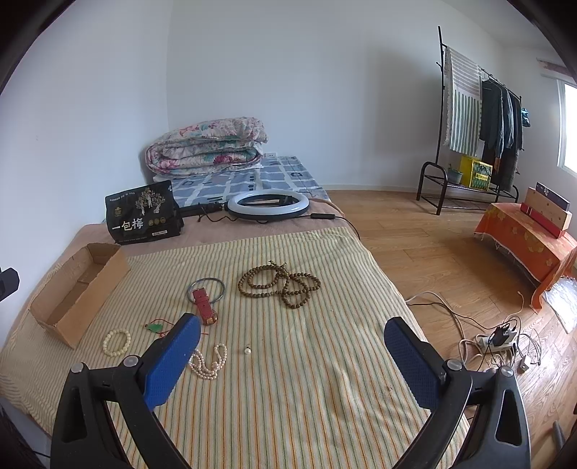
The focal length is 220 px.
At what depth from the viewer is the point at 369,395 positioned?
0.217m

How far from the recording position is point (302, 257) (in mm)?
458

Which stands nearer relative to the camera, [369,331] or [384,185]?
[369,331]

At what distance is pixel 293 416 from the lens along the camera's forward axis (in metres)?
0.201

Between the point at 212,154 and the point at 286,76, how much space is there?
88.7cm

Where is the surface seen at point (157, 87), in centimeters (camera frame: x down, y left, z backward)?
(-118.2, 96.4, -106.7)

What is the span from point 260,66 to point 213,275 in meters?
1.661

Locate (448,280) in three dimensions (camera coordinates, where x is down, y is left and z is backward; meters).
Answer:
(0.143, -0.759, -0.863)

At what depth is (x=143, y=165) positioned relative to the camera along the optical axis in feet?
3.604

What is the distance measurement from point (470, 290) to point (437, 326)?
0.344 m

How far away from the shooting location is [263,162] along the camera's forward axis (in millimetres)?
1463

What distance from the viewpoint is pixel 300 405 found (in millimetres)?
213

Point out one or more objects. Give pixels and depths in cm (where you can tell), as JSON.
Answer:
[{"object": "beads", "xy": [278, 285], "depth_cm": 39.1}, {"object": "pearls", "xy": [208, 363], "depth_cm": 25.9}, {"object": "loose pearl", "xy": [247, 350], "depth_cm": 27.5}, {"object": "bangle", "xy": [205, 289]}]

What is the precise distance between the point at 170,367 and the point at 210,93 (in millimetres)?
1839

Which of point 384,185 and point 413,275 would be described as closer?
point 413,275

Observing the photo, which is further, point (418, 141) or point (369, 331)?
point (418, 141)

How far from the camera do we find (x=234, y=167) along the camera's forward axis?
122.4cm

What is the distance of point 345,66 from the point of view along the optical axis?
1278mm
